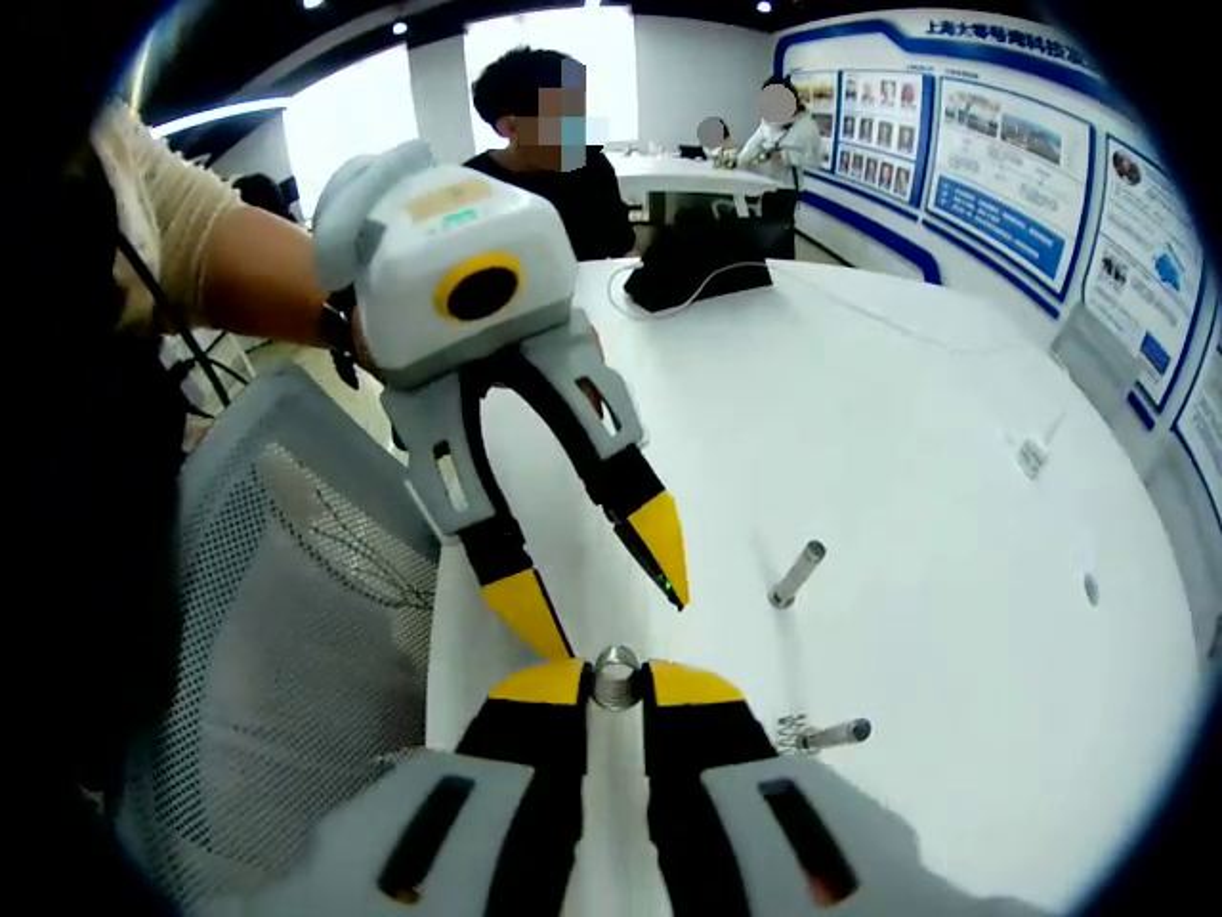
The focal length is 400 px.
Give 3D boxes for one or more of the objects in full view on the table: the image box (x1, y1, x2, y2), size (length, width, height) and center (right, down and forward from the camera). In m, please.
silver metal cylinder: [768, 541, 827, 609]; [0.014, 0.010, 0.059]; [0.100, 0.066, 0.197] m

